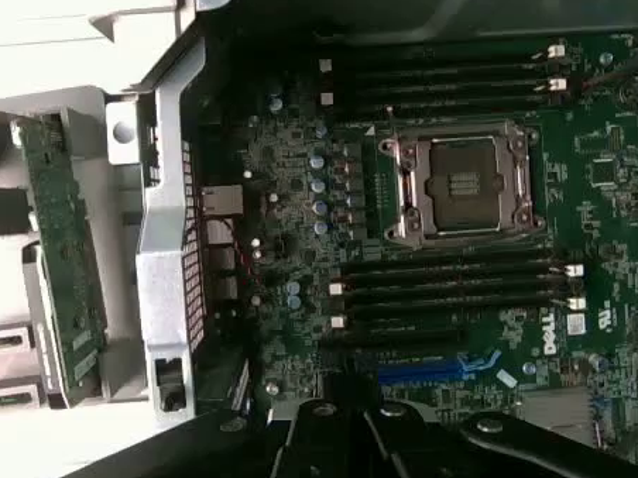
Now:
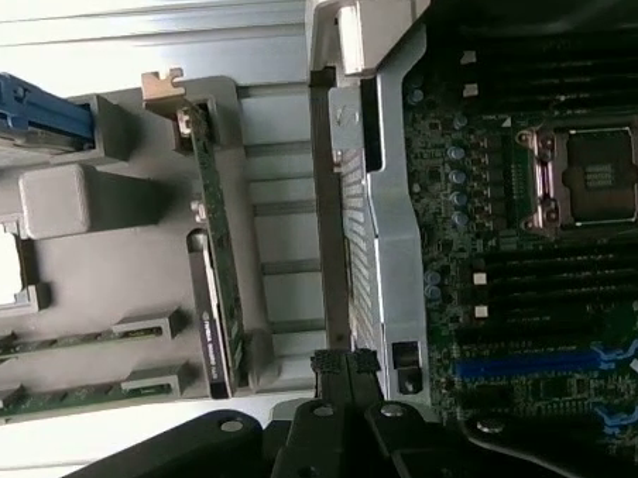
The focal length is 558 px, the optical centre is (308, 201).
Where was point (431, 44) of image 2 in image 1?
[292, 53]
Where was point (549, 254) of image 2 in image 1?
[413, 264]
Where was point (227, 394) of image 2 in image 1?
[65, 404]
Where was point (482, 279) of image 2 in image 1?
[337, 290]
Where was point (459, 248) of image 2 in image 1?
[322, 258]
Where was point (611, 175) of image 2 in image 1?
[477, 184]
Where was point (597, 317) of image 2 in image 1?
[463, 328]
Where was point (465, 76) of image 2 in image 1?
[322, 85]
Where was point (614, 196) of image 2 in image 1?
[479, 205]
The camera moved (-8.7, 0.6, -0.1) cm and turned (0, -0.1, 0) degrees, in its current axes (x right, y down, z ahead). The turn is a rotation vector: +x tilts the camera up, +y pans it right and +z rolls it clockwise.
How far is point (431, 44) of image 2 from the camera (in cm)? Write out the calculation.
In image 1: (292, 53)
Lens distortion: small
With the camera's turn undone = (292, 53) rotated by (0, 0.1, 0) degrees = (293, 53)
Disparity in x = 293 − 431 = -138 px
Pixels from centre = 293 − 308 = -15 px
Depth = (focal length × move right − pixels from centre × move ahead) ÷ disparity = (558 × (-8.7) − (-15) × (-0.1)) ÷ (-138) = (-4854.6 − 1.5) ÷ (-138) = -4856.1 ÷ (-138) = 35.2 cm
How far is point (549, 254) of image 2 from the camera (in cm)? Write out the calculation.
In image 1: (413, 264)
Lens distortion: small
With the camera's turn undone = (413, 264) rotated by (0, 0.1, 0) degrees = (414, 264)
Disparity in x = 414 − 549 = -135 px
Pixels from centre = 414 − 308 = 106 px
Depth = (focal length × move right − pixels from centre × move ahead) ÷ disparity = (558 × (-8.7) − 106 × (-0.1)) ÷ (-135) = (-4854.6 − (-10.6)) ÷ (-135) = -4844 ÷ (-135) = 35.9 cm
